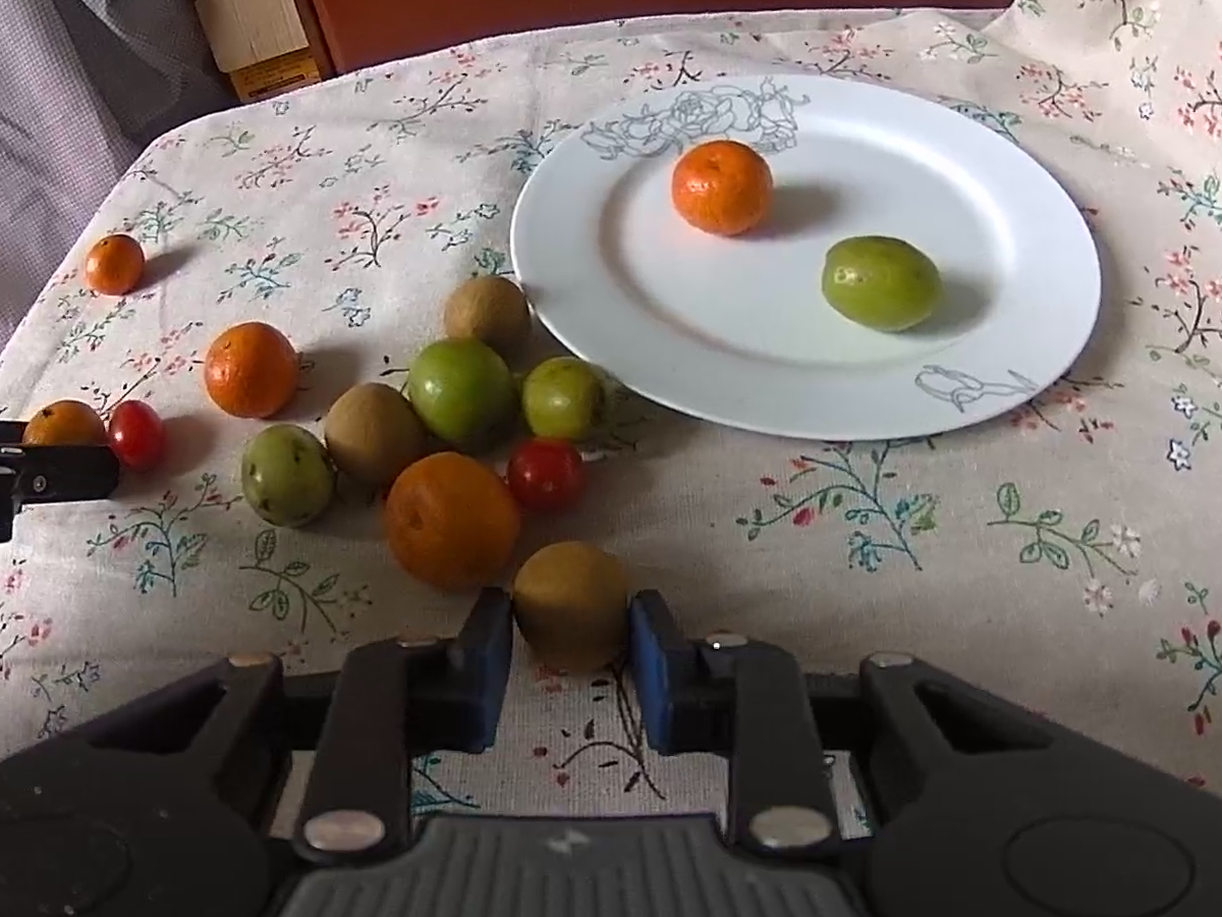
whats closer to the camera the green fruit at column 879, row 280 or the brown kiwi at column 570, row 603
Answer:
brown kiwi
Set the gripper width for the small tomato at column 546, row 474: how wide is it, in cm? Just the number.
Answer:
2.0
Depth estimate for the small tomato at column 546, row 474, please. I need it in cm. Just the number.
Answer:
18.4
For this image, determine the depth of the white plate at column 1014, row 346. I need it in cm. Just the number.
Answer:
19.4
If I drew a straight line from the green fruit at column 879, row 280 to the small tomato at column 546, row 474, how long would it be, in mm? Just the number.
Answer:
108
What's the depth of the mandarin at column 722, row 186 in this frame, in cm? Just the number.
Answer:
23.6
